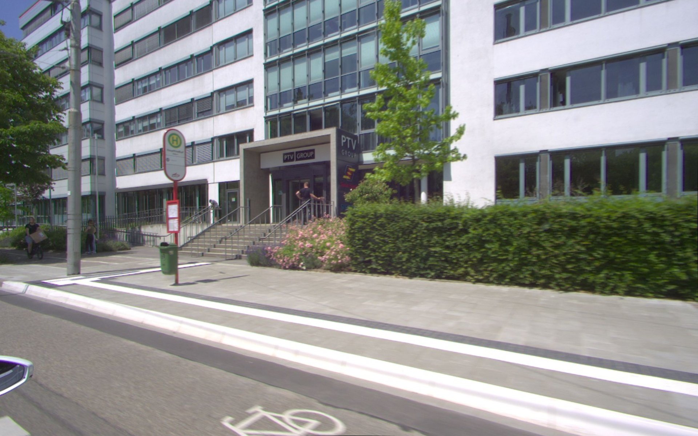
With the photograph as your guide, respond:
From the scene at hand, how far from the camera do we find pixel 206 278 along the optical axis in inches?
364

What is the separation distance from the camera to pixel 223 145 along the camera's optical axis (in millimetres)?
25137

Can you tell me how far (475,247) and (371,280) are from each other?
99.1 inches

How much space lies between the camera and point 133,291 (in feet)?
25.2

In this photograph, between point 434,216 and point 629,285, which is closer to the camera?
point 629,285

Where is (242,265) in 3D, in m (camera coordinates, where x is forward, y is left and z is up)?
(11.75, 3.53, -1.29)

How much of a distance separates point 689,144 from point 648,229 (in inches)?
340

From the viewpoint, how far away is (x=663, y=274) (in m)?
6.34

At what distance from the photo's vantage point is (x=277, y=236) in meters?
15.0

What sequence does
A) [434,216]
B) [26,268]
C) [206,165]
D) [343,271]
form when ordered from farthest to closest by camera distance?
[206,165]
[26,268]
[343,271]
[434,216]

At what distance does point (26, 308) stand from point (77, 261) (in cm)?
407

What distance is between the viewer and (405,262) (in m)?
8.92

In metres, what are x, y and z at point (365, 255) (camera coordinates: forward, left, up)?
(9.54, -0.43, -0.80)

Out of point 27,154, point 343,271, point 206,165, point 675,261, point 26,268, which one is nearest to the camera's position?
point 675,261

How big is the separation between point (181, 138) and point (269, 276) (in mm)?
3899

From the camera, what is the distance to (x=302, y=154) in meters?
18.9

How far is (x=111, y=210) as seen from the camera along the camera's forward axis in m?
32.3

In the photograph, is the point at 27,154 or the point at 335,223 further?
the point at 27,154

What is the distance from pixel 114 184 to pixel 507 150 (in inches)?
1303

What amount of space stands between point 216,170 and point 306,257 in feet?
56.4

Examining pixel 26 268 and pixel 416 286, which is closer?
pixel 416 286

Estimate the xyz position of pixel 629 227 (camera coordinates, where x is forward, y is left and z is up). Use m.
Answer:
(6.51, -5.11, -0.05)

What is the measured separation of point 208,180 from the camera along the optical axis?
25.4m
